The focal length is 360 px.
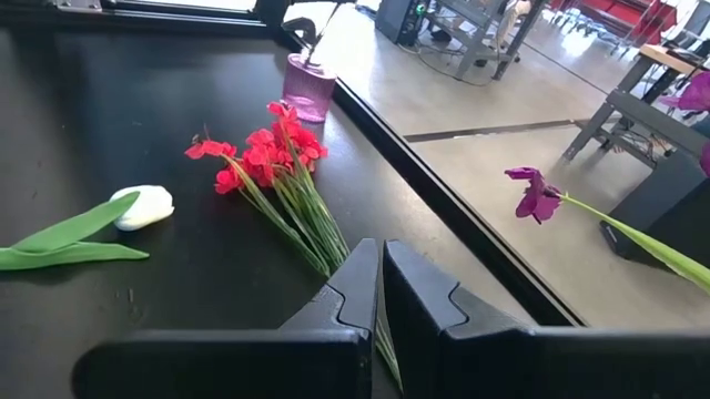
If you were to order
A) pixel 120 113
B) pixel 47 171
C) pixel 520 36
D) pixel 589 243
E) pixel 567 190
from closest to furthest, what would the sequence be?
pixel 47 171 → pixel 120 113 → pixel 589 243 → pixel 567 190 → pixel 520 36

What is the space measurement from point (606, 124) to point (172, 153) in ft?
9.810

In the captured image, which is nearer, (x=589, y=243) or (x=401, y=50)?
(x=589, y=243)

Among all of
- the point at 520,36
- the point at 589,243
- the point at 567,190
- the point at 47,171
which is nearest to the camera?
the point at 47,171

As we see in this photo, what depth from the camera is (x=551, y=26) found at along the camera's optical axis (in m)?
5.176

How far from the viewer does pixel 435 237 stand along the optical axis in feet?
1.270

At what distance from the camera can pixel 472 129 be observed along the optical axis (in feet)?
8.260

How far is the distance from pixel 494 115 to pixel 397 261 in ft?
9.737

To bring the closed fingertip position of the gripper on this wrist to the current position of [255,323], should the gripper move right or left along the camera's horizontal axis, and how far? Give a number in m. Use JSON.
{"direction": "left", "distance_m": 0.082}

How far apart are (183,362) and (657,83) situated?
3271 millimetres

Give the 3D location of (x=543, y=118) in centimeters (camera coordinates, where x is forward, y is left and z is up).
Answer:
(300.9, -160.4, 65.5)

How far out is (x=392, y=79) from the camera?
2776mm

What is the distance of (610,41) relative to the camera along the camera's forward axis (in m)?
5.048

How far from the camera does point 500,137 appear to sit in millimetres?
2536

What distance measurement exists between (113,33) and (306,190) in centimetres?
40.9

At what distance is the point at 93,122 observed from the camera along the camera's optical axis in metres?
0.366

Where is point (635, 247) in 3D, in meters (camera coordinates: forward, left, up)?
(1.845, -1.466, -0.270)

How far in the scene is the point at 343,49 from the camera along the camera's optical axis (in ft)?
9.670

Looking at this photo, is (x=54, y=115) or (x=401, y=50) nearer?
(x=54, y=115)

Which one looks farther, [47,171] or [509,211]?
[509,211]

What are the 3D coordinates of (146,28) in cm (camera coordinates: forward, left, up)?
(53.6, 30.9, 25.2)

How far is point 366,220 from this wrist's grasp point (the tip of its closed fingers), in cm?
26.5

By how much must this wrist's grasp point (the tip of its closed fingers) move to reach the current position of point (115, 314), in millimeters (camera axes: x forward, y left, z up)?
(132, 170, -62)

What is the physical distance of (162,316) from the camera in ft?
0.814

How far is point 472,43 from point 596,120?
118.8 cm

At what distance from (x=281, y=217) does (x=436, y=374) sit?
27.5 centimetres

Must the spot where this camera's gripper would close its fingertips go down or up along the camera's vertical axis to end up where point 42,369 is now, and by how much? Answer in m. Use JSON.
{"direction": "down", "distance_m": 0.083}
